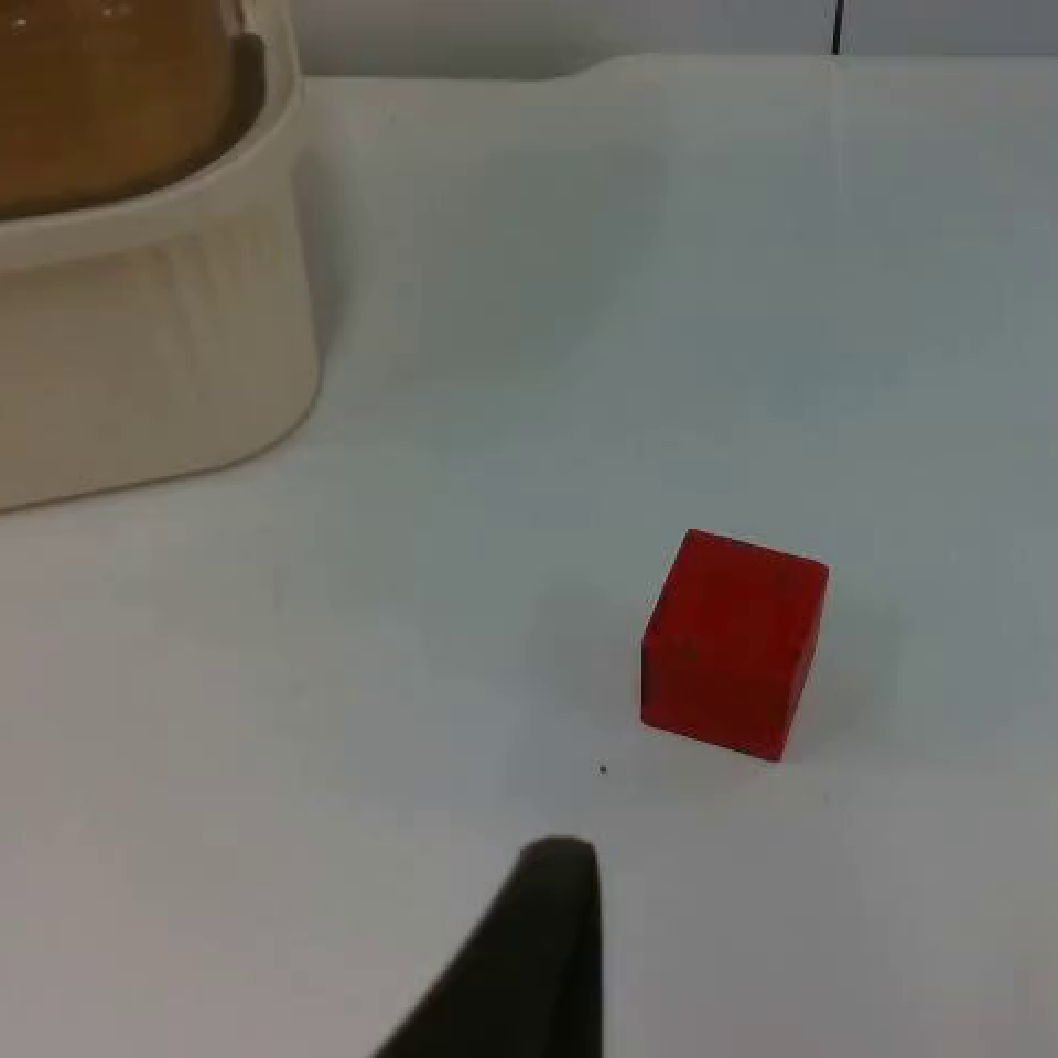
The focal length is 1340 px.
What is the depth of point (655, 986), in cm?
38.9
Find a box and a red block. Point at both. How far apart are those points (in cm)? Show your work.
Box: pixel (111, 331), depth ≈ 45.4 cm
Red block: pixel (732, 640), depth ≈ 41.0 cm
Difference across the image ≈ 23.0 cm
Depth difference = 45.4 - 41.0 = 4.4 cm
Distance = sqrt(difference across the image^2 + depth difference^2) = sqrt(23.0^2 + 4.4^2) = 23.4 cm
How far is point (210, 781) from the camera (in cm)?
43.4
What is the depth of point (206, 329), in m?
0.475
